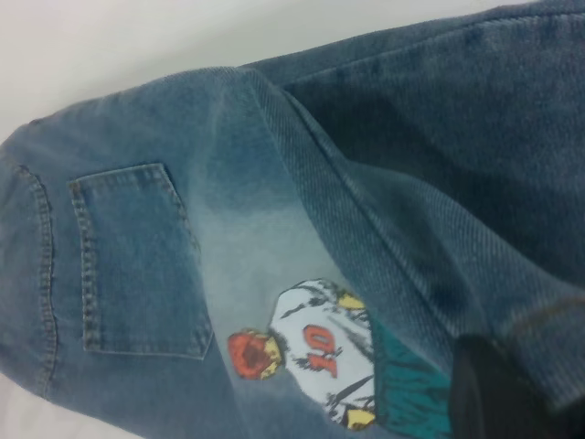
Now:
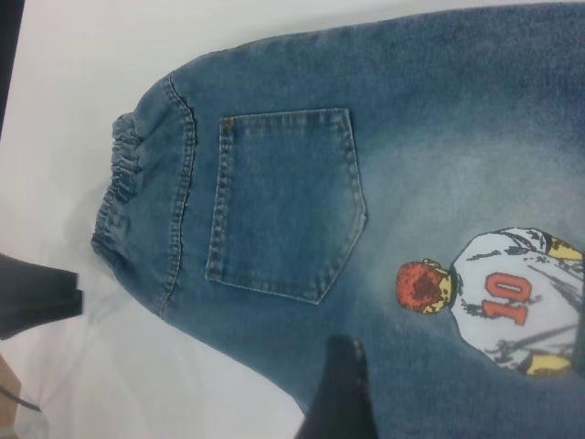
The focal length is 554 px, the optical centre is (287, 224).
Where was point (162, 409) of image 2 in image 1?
out of view
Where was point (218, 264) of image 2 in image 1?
[94, 333]
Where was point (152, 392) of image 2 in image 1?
out of view
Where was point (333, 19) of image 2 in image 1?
[171, 66]
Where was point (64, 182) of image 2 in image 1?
out of view
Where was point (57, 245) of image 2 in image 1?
out of view
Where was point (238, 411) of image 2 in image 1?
out of view
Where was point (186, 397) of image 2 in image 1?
out of view
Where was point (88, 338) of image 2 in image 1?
out of view
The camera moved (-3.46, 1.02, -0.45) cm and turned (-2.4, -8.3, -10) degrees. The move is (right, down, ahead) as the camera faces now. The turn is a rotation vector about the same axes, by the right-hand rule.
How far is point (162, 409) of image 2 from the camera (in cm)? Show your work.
In image 1: out of view, so can't triangulate
Estimated depth ≈ 48.0 cm
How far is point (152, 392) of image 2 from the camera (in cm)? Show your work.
In image 1: out of view, so can't triangulate
Estimated depth ≈ 49.2 cm
